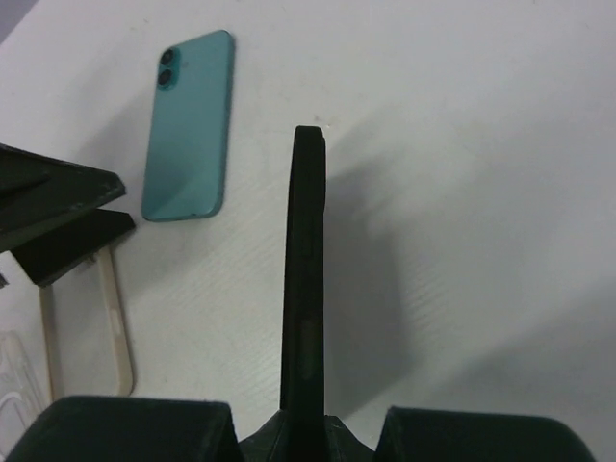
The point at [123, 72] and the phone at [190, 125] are 7.2cm apart.
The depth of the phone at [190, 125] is 23.5cm.
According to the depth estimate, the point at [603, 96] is 15.3cm from the camera.
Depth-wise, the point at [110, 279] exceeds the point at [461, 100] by 9.7cm.
